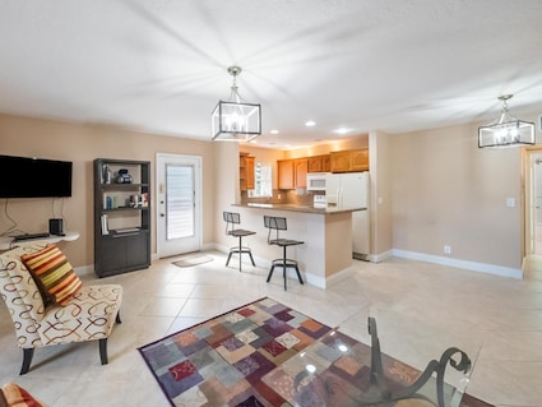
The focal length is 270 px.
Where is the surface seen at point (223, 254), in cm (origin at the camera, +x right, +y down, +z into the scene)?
(-105, 105, 546)

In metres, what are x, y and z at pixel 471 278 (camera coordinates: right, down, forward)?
(2.85, 1.11, 4.43)

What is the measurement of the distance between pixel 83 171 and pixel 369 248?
5.14 m

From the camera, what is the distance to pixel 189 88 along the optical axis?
2.84 m

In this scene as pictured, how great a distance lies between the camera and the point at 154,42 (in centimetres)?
192

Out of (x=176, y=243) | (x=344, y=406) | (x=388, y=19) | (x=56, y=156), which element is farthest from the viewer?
(x=176, y=243)

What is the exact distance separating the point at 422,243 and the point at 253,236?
312 centimetres

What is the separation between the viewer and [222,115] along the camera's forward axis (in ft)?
7.62

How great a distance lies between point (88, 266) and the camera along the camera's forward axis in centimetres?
408

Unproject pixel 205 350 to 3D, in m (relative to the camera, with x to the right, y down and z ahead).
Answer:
(-0.58, 1.24, 2.21)

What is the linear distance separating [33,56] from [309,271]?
383cm

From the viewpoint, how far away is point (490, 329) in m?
2.86

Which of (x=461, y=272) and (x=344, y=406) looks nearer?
(x=344, y=406)

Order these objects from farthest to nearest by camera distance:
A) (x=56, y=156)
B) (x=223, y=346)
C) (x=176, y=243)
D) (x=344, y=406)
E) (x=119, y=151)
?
(x=176, y=243), (x=119, y=151), (x=56, y=156), (x=223, y=346), (x=344, y=406)

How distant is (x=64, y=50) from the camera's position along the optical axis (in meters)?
1.91

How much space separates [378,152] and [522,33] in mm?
3072

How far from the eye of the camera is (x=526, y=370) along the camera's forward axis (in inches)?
89.3

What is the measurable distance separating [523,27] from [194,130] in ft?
13.2

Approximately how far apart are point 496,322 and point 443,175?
2.78 metres

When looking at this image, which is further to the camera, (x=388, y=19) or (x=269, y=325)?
(x=269, y=325)

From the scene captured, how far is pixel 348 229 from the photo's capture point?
4.36 m

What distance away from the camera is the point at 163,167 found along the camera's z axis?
16.4 feet

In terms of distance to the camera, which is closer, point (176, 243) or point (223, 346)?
point (223, 346)
